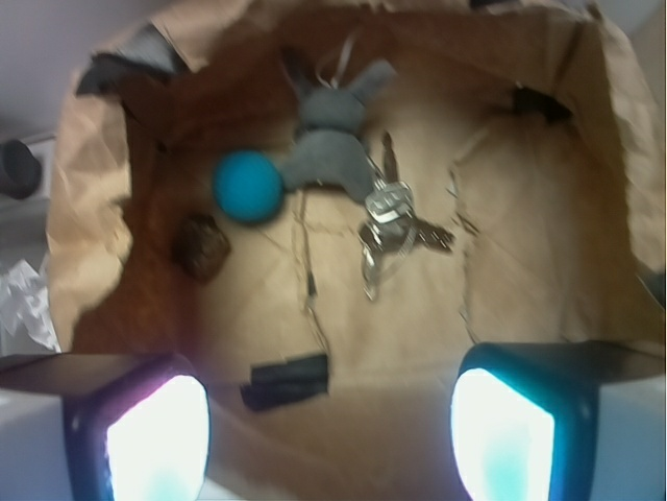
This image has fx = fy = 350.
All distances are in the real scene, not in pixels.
[INFO] point (547, 141)–point (490, 111) distance: 4.1 cm
[INFO] Distance (point (356, 147), point (496, 302)): 12.8 cm
[INFO] measured depth of point (574, 112): 16.0 cm
[INFO] point (258, 243) to point (351, 421) dist: 12.4 cm
